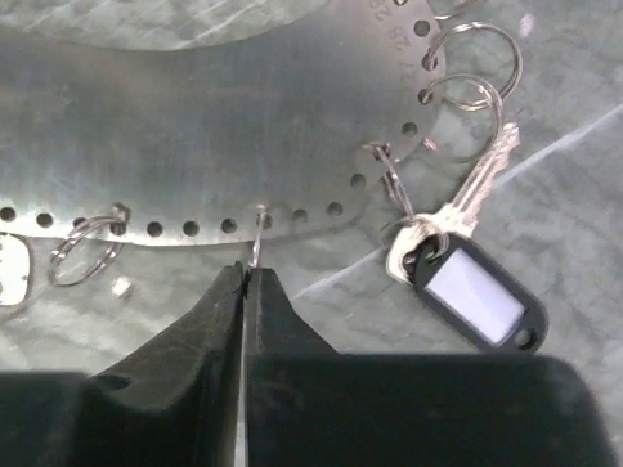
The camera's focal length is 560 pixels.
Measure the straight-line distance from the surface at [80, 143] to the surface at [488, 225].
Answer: My estimate is 0.115 metres.
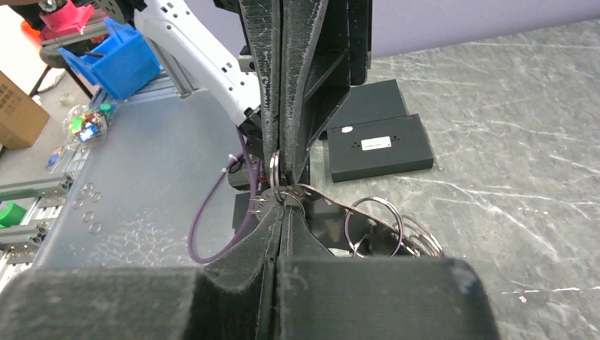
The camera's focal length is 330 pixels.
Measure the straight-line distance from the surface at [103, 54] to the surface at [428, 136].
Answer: My estimate is 0.864 metres.
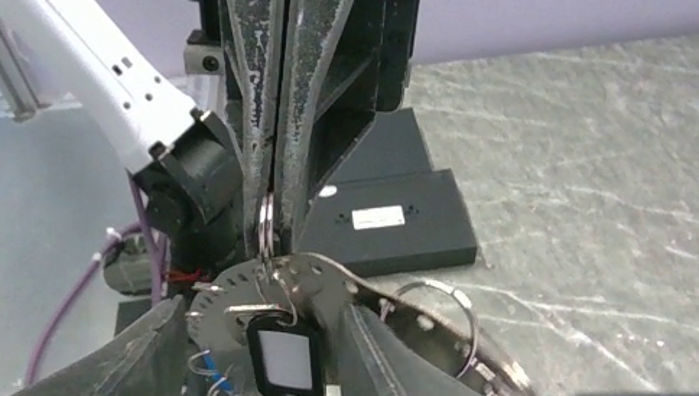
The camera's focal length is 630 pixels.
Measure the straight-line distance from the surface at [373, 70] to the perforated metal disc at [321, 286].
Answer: My estimate is 0.080 metres.
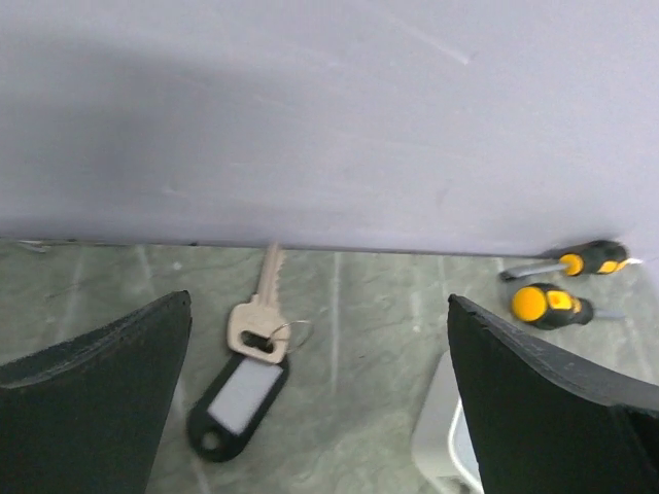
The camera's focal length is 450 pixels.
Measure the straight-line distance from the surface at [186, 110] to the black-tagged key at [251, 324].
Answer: My estimate is 0.089 metres.
